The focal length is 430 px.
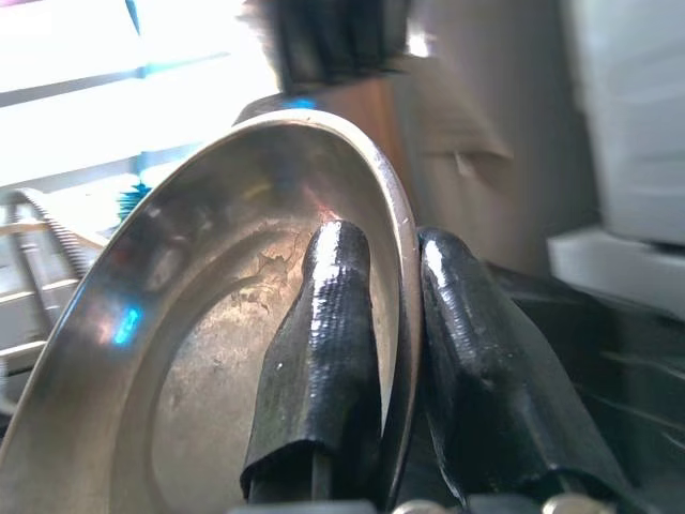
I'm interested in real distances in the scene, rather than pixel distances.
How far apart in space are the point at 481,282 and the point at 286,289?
3.91 inches

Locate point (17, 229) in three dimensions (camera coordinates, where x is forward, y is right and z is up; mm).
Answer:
(463, -351, 23)

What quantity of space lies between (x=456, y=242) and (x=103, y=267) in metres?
0.16

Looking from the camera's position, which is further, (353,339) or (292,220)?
(292,220)

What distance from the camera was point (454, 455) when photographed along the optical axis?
0.06 metres

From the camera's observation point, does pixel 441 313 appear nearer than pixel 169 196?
Yes

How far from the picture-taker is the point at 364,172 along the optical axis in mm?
115

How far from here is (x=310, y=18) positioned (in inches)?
10.73

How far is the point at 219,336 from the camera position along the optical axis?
0.554 ft

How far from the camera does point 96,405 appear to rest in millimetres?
176

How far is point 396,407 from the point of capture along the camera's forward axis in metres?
0.07

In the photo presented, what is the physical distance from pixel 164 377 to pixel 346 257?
0.13m

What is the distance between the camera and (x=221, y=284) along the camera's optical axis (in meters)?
0.18

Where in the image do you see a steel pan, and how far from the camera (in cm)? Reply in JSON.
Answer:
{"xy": [204, 352], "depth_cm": 16.9}

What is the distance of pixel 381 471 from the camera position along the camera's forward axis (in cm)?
6.2

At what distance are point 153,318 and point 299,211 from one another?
82mm

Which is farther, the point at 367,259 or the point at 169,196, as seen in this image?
the point at 169,196

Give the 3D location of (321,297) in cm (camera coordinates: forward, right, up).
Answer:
(6.8, -0.3, -0.7)
